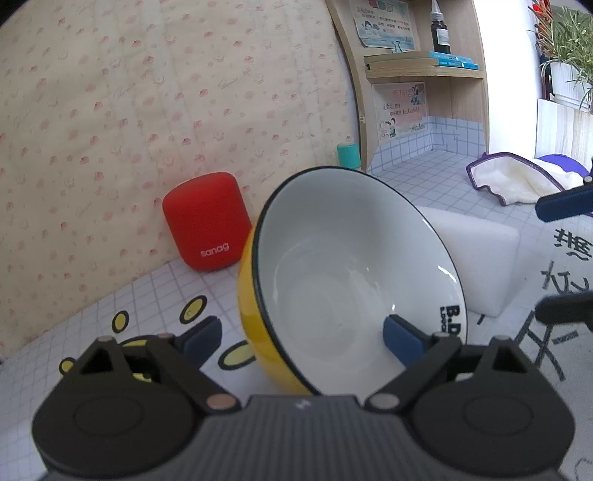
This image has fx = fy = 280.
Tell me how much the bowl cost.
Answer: I can't tell the bowl's price from the photo.
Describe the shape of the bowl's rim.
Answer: Round
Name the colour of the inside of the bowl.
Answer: White
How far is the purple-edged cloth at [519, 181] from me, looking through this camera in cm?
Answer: About 26.8cm.
